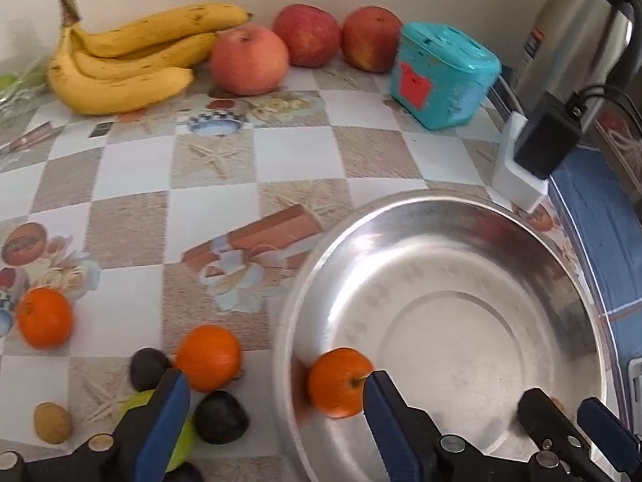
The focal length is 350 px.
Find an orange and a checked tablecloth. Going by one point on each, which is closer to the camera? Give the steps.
Orange: at (338, 383), depth ≈ 16.1 cm
Checked tablecloth: at (133, 180), depth ≈ 24.8 cm
Comparison: 16.1 < 24.8
Answer: orange
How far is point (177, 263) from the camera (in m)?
0.221
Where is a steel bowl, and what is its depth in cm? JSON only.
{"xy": [565, 281], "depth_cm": 18.5}
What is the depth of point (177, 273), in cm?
21.8
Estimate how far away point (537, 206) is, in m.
0.249
